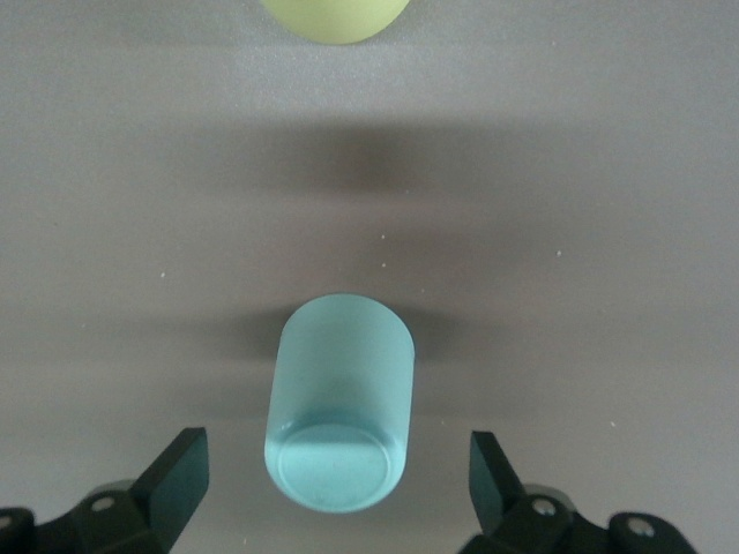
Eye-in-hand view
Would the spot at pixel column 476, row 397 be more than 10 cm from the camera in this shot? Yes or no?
Yes
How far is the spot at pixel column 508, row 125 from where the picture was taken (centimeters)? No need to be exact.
20 cm
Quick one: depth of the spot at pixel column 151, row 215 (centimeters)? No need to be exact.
22 cm
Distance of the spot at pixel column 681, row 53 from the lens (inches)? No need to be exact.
8 in
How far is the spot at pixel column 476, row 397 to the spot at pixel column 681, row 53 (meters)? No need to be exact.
0.19 m
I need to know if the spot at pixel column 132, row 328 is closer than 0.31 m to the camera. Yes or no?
Yes
